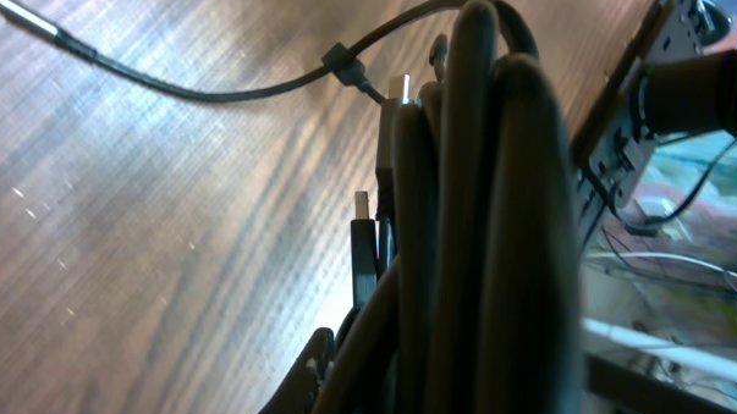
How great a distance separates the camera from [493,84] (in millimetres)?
70

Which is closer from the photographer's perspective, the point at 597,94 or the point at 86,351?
the point at 86,351

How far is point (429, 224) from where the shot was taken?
7.1cm

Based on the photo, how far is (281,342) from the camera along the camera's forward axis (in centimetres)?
24.5

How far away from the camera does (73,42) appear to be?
0.187 meters

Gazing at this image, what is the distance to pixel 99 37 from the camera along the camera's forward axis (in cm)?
19.2

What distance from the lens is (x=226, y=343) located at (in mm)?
230

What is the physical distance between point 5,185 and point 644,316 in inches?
96.40

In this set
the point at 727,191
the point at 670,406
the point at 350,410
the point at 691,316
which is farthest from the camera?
the point at 691,316

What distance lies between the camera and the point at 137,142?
0.663 feet

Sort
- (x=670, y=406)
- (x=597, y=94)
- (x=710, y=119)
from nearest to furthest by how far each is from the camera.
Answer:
1. (x=670, y=406)
2. (x=710, y=119)
3. (x=597, y=94)

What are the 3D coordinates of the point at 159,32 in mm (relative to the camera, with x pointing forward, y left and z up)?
(204, 109, 91)

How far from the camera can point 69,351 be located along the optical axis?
19.3 centimetres

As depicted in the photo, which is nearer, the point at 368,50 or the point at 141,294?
the point at 141,294

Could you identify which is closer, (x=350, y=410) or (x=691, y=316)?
(x=350, y=410)

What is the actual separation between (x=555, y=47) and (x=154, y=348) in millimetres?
374

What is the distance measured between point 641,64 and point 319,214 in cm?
33.0

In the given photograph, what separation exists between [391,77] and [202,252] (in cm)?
16.5

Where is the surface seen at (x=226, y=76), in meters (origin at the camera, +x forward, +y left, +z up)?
(0.221, 0.079, 0.073)

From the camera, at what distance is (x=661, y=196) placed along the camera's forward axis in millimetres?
1396

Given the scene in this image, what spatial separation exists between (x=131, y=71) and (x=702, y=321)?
2.496 meters

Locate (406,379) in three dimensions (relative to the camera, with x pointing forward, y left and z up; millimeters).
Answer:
(64, -6, -28)

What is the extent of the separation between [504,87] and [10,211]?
0.724ft
